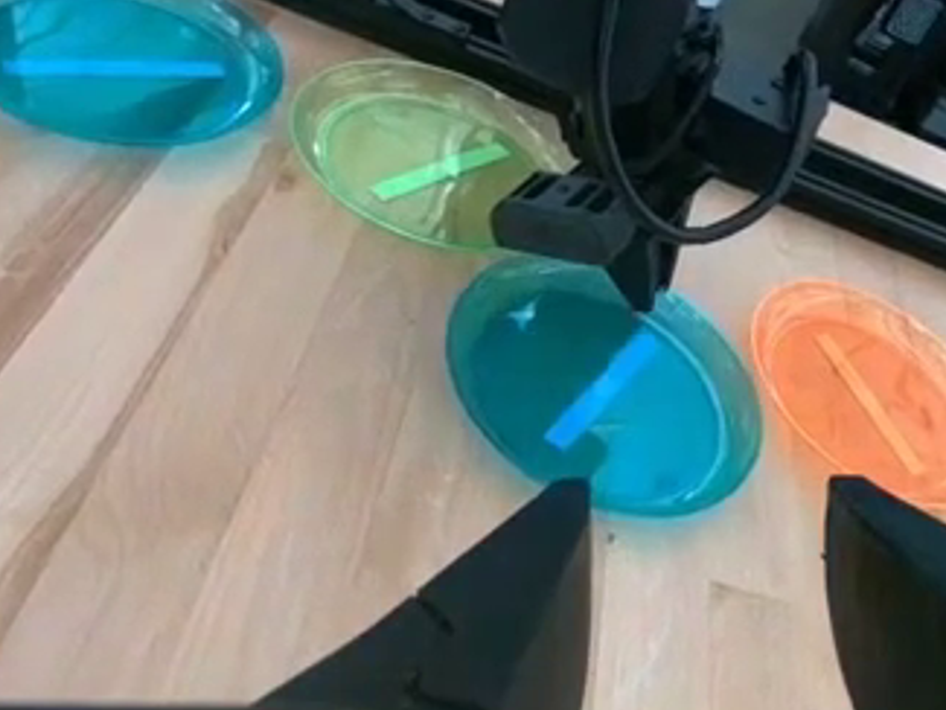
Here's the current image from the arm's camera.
1. gripper has to go left to reach the orange plate at [863, 376]? Yes or no?
no
2. In the direction the gripper is pointing, how far off is the orange plate at [863, 376]? Reply in plain English.
About 39.7 cm along the axis.
